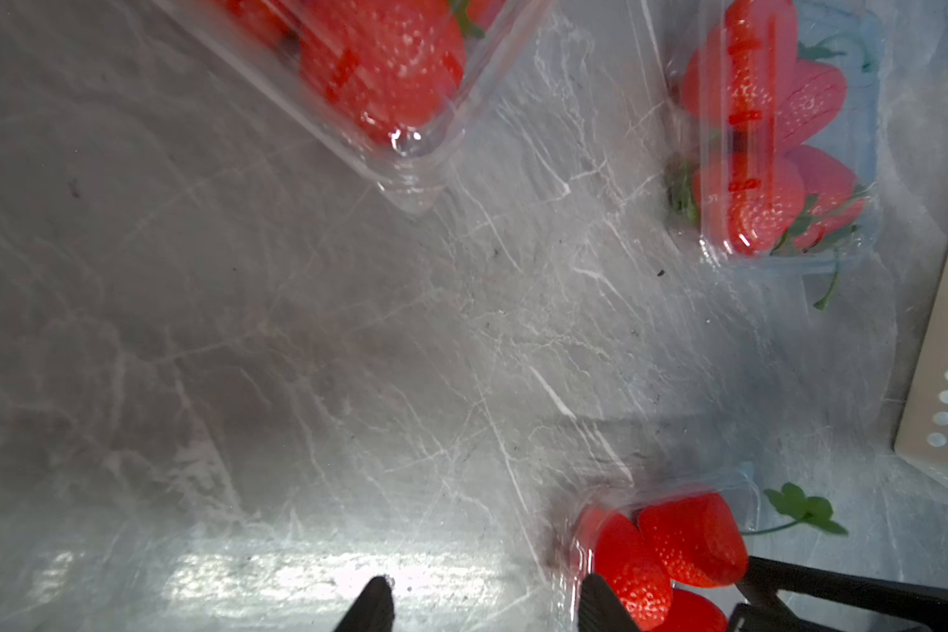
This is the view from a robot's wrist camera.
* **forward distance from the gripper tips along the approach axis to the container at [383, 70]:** 50 millimeters
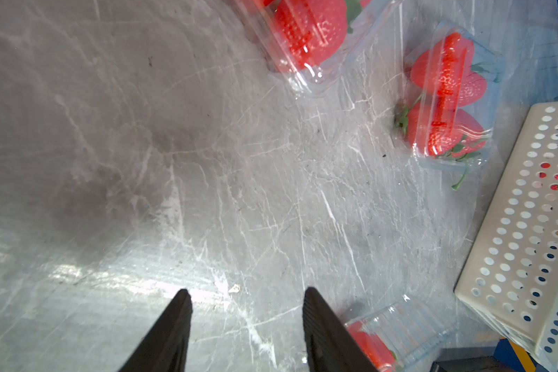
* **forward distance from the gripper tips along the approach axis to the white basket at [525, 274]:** 144 millimeters
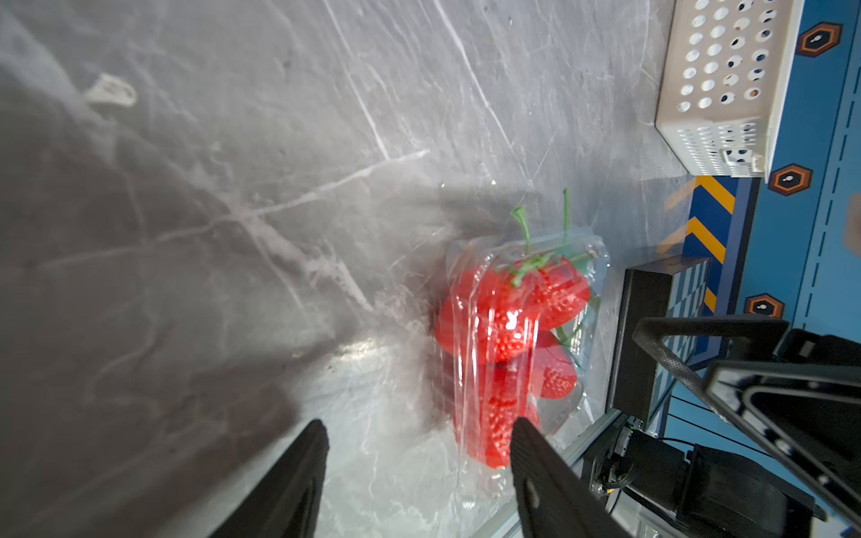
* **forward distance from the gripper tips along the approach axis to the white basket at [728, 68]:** 251 millimeters
